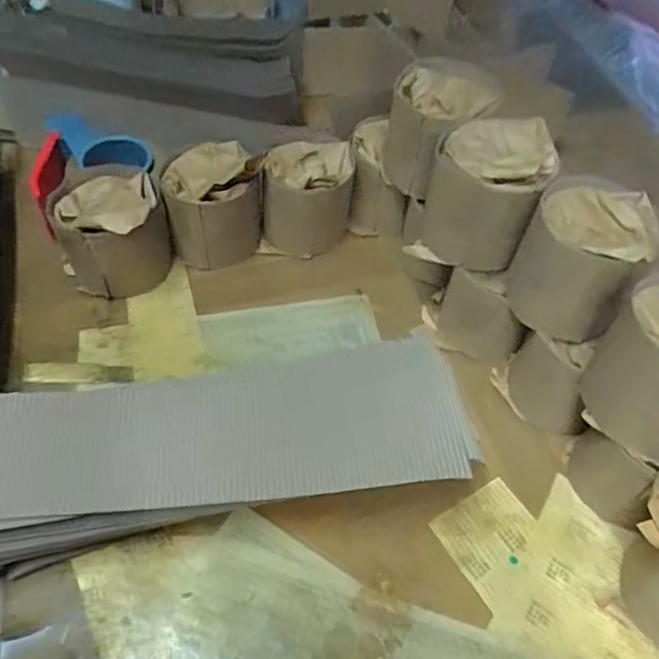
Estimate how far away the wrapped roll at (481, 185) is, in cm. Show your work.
Opposite edges: (489, 118), (489, 271)
Actual span: about 13.5 cm
Span in pixels = 271 - 118 = 153 px
Focal length: about 590 px
Distance from the camera = focal length * actual span / span in pixels = 590 * 13.5 / 153 = 52.1 cm
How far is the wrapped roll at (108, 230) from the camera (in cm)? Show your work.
Opposite edges: (108, 165), (109, 299)
Actual span: about 13.7 cm
Span in pixels = sqrt((109 - 108)^2 + (299 - 165)^2) = 134 px
Distance from the camera = focal length * actual span / span in pixels = 590 * 13.7 / 134 = 60.3 cm
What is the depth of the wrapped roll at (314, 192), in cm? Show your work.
Opposite edges: (309, 141), (309, 258)
Actual span: about 12.7 cm
Span in pixels = 258 - 141 = 117 px
Distance from the camera = focal length * actual span / span in pixels = 590 * 12.7 / 117 = 64.0 cm
